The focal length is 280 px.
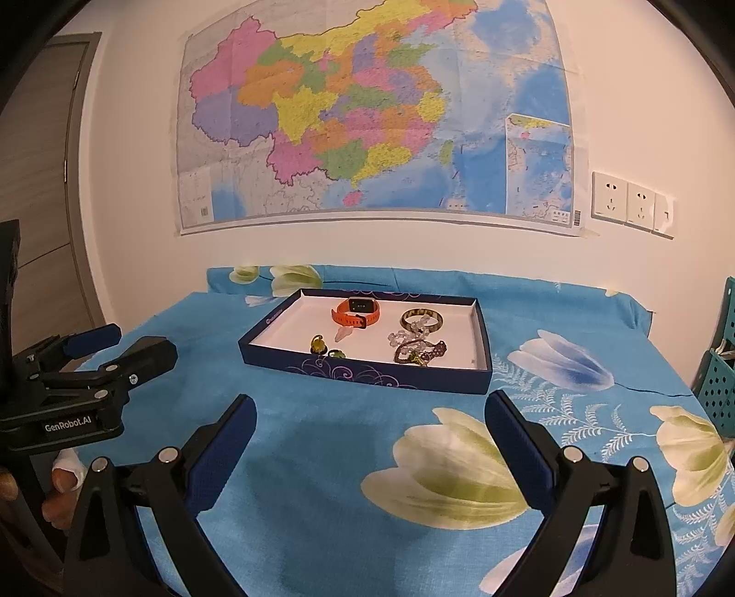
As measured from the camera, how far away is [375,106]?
15.60 inches

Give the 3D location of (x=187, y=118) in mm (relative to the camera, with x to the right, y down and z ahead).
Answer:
(-468, -515, 475)

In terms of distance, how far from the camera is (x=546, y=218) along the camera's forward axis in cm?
40.9

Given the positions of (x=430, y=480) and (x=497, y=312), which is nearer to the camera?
(x=430, y=480)

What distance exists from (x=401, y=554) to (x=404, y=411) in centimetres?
14.1

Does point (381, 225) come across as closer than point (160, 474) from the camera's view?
No

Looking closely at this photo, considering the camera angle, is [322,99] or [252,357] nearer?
[252,357]

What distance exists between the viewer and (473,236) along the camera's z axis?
0.464 meters

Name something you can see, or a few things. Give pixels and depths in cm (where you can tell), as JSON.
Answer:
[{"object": "dark blue tray", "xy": [368, 373], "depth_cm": 29.3}, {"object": "green-brown bangle", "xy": [421, 318]}, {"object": "orange watch", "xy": [356, 312]}]

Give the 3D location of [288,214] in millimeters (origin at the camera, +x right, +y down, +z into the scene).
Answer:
(-165, -211, 534)

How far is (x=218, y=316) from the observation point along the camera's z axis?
18.26 inches

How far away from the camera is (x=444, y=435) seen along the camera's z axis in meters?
0.229

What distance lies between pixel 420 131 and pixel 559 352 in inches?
16.32

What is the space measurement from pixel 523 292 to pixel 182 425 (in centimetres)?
54.7

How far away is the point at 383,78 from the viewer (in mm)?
367

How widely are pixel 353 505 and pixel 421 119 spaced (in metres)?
0.535

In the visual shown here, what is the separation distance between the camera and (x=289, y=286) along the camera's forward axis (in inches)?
22.41

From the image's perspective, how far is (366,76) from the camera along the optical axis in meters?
0.372
